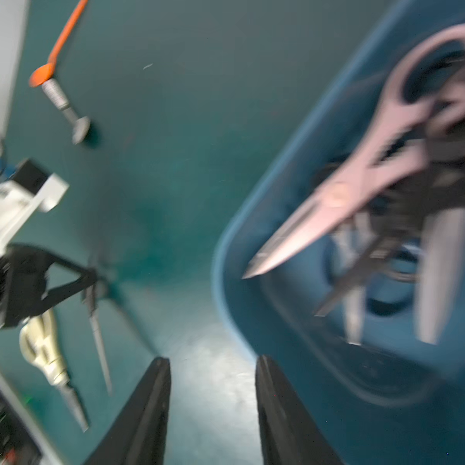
> my fingertips and the dark blue storage box at (462, 401), less than 0.1 m apart? Yes or no?
no
